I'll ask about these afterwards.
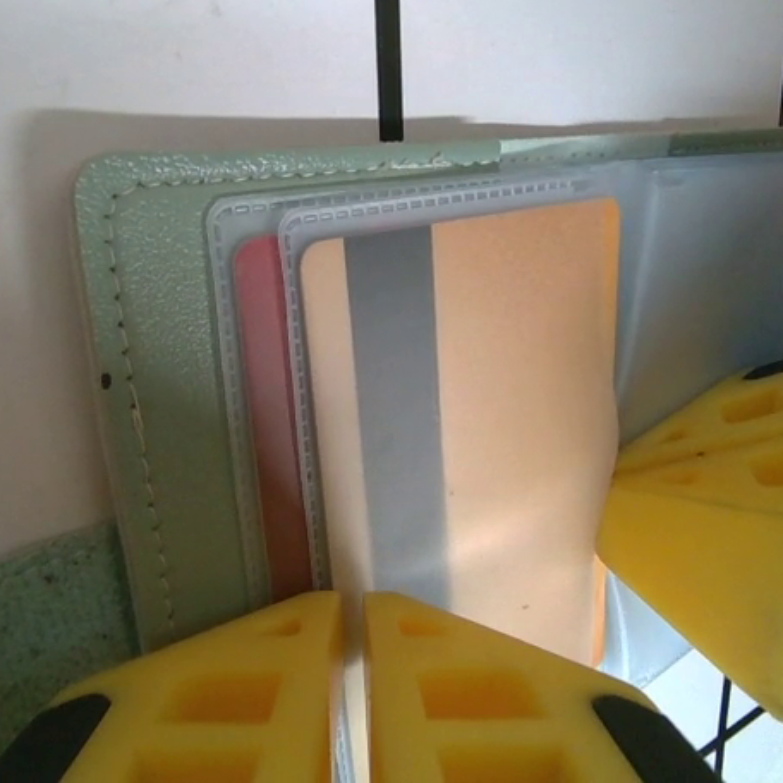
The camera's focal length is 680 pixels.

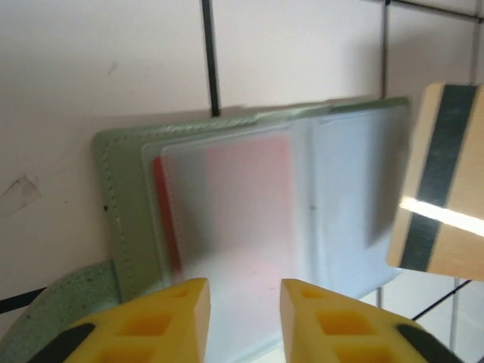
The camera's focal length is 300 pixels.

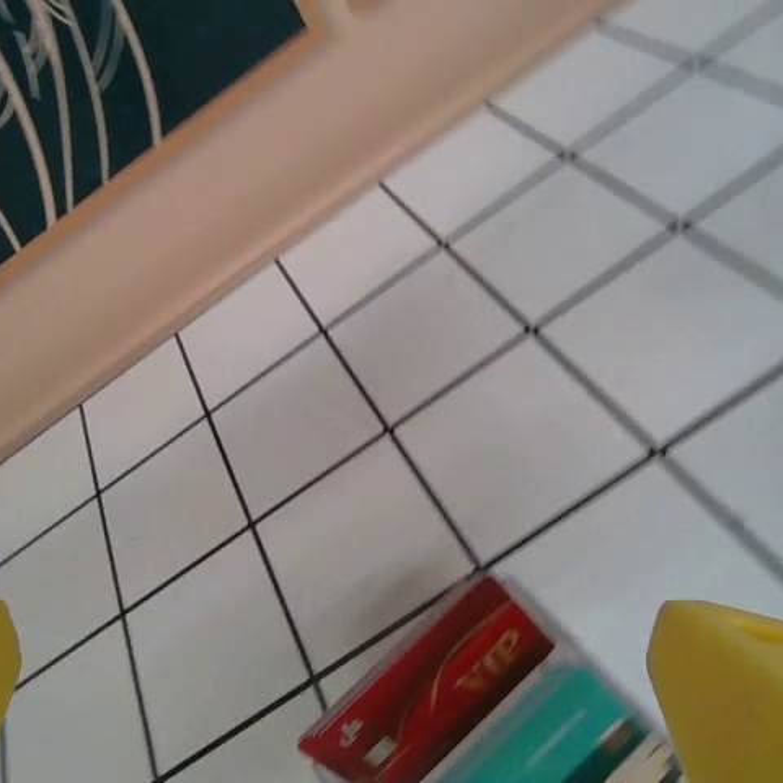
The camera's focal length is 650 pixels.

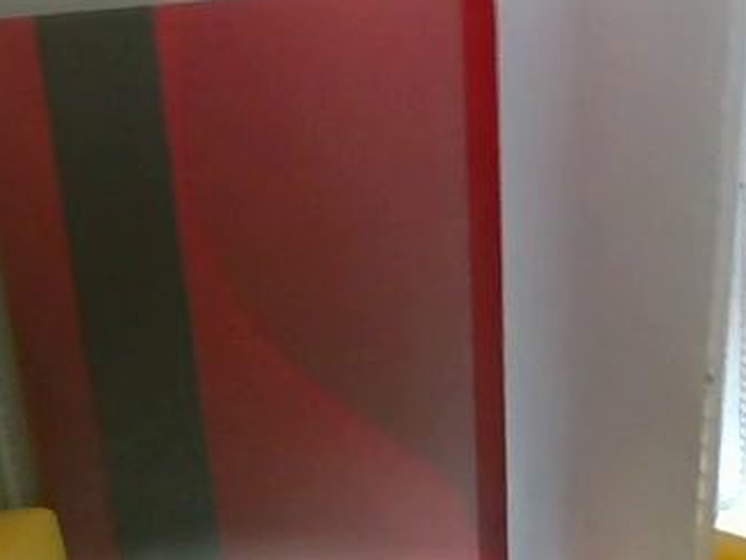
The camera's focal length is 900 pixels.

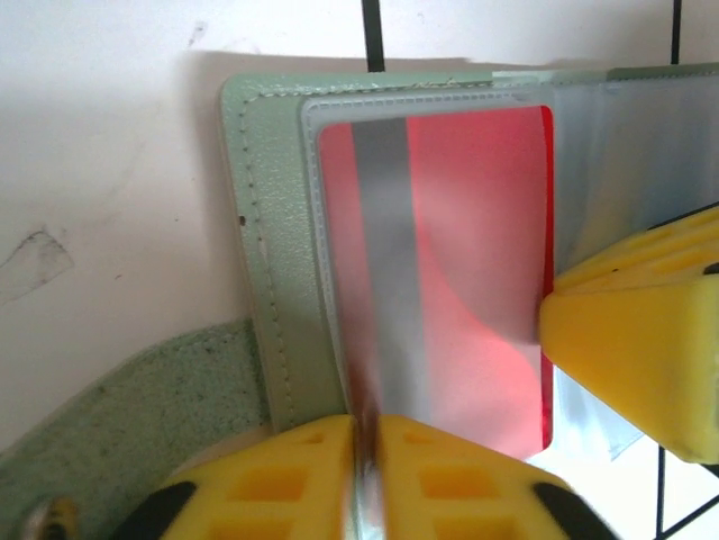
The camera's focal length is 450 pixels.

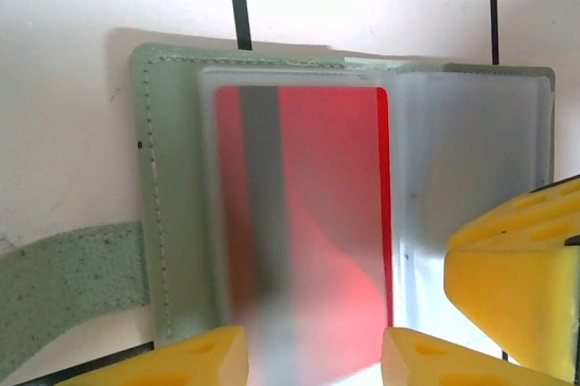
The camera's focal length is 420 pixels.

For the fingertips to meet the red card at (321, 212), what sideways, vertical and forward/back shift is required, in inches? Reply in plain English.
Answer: 0.1 in to the right, 0.5 in up and 1.5 in forward to get there.
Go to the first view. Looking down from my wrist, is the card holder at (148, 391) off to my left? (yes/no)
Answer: yes
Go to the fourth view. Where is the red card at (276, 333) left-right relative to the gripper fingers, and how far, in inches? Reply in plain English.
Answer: For the red card at (276, 333): 0.2 in to the left.
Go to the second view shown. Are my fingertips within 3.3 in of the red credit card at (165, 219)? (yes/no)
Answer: yes
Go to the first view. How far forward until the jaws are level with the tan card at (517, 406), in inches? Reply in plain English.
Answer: Close to 0.8 in.
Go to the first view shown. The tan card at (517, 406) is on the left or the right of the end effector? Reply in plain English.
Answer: From what I can see, right.
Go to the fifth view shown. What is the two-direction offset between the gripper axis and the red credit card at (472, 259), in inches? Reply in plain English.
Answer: Slide 0.9 in to the right and 1.2 in up.
